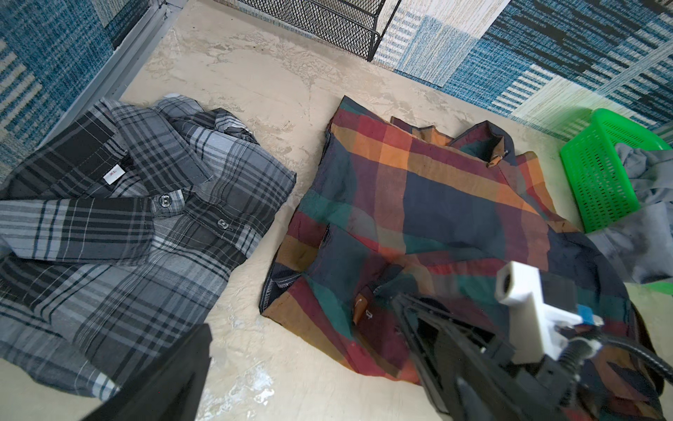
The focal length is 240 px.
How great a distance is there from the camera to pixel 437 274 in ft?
1.117

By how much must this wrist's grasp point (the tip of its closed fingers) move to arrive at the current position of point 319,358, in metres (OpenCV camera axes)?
(-0.003, 0.117, 0.179)

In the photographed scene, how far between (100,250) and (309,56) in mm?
445

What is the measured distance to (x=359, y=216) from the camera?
0.332m

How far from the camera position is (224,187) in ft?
0.893

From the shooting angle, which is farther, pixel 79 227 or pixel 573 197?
pixel 573 197

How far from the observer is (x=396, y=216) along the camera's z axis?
37.1cm

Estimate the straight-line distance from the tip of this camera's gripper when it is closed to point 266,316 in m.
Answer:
0.192

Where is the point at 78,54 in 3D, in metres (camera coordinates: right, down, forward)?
(-0.361, -0.205, 0.346)

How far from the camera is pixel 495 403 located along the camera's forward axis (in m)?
0.070

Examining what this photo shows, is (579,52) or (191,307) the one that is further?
(579,52)

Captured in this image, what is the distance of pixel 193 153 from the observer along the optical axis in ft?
0.862

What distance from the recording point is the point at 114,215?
23.6cm

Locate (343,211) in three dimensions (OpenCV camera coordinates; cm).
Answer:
(2.9, 1.1, 33.0)

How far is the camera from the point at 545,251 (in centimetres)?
41.8

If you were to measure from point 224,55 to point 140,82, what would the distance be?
140 millimetres

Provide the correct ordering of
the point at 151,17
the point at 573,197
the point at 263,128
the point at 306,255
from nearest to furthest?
1. the point at 306,255
2. the point at 263,128
3. the point at 151,17
4. the point at 573,197

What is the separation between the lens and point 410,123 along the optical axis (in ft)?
1.576

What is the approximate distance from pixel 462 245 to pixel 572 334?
20.9 cm

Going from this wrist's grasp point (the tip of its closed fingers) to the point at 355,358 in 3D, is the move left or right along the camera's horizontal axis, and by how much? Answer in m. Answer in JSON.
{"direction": "right", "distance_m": 0.036}

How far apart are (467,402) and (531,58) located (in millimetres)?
682

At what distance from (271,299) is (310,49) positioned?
0.452 meters

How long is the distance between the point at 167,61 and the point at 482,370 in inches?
19.57

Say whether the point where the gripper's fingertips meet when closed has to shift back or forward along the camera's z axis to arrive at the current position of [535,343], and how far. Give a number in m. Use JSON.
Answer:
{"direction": "forward", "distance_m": 0.083}

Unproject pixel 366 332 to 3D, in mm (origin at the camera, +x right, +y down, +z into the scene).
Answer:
(47, 130, 253)

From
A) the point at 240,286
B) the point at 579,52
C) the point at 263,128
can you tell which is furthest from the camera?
the point at 579,52

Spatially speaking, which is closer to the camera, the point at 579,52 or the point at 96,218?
the point at 96,218
